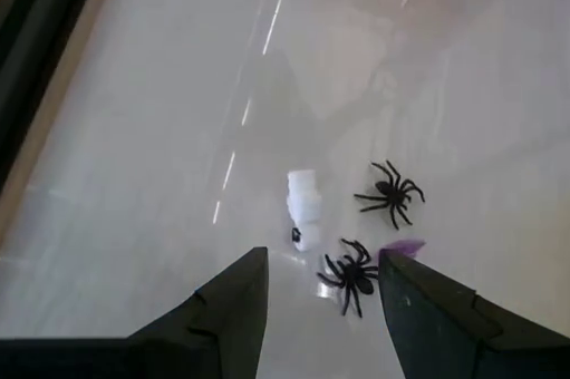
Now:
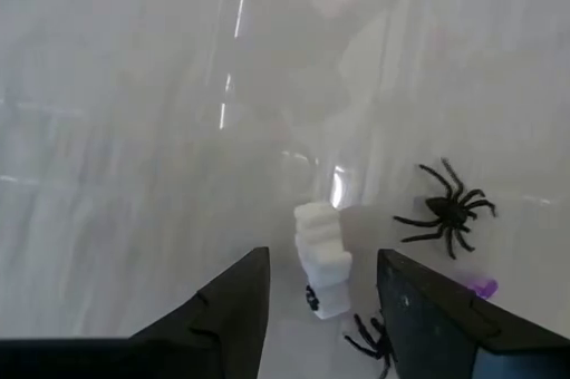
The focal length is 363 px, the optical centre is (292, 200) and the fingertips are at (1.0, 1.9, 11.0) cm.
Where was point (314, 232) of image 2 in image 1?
[299, 184]
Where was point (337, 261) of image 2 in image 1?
[313, 202]
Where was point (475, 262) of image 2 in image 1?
[411, 230]
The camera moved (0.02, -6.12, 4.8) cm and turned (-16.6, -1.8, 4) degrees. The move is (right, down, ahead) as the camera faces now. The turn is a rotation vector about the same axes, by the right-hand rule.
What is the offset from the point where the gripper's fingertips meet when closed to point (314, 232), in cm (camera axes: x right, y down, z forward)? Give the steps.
In image 1: (299, 184)
Lens distortion: small
Without the rotation = (299, 184) rotated by (16.6, 1.8, -4) degrees = (306, 73)
Disparity in y = 73 - 232 = -159 px
Pixels from centre = 73 - 200 = -127 px
Depth = (focal length * move down - pixels from centre * move ahead) / disparity = (363 * (-6.12) - (-127) * 4.8) / (-159) = (-2221.56 - (-609.6)) / (-159) = -1611.96 / (-159) = 10.1 cm
Right of the camera = (x - centre x) * depth / focal length = (314 - 292) * 10.1 / 363 = 0.6 cm
Down from the camera = (y - centre y) * depth / focal length = (232 - 200) * 10.1 / 363 = 0.9 cm
Offset = (right, down, depth) - fingertips = (0.6, 0.9, 10.1) - (1.0, 1.9, 11.0) = (-0.4, -1.0, -0.9) cm
Between the fingers? maybe
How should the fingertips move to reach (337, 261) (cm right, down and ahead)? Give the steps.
In image 1: (313, 202)
Lens distortion: small
Without the rotation = (313, 202) rotated by (16.6, 1.8, -4) degrees = (322, 92)
Disparity in y = 92 - 261 = -169 px
Pixels from centre = 92 - 200 = -108 px
Depth = (focal length * move down - pixels from centre * move ahead) / disparity = (363 * (-6.12) - (-108) * 4.8) / (-169) = (-2221.56 - (-518.4)) / (-169) = -1703.16 / (-169) = 10.1 cm
Right of the camera = (x - centre x) * depth / focal length = (337 - 292) * 10.1 / 363 = 1.3 cm
Down from the camera = (y - centre y) * depth / focal length = (261 - 200) * 10.1 / 363 = 1.7 cm
Offset = (right, down, depth) - fingertips = (1.3, 1.7, 10.1) - (1.0, 1.9, 11.0) = (0.3, -0.2, -0.9) cm
Between the fingers? yes
